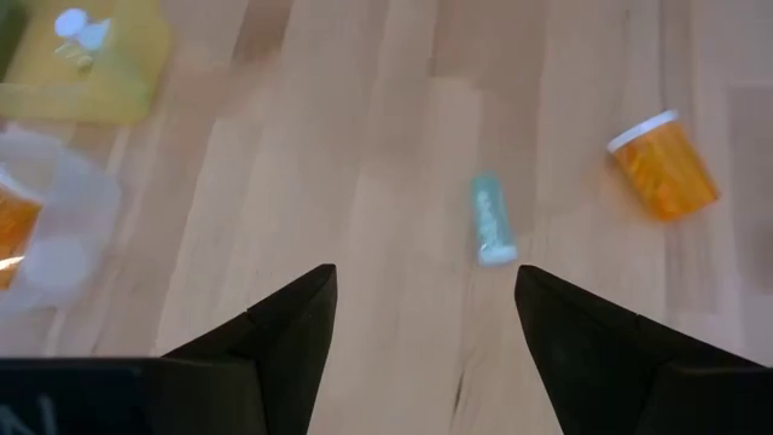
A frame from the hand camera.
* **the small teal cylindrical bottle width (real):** 2.4 cm.
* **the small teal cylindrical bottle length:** 7.3 cm.
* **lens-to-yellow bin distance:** 33.0 cm.
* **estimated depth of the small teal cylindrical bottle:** 28.7 cm.
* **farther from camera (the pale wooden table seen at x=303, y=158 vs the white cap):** The pale wooden table.
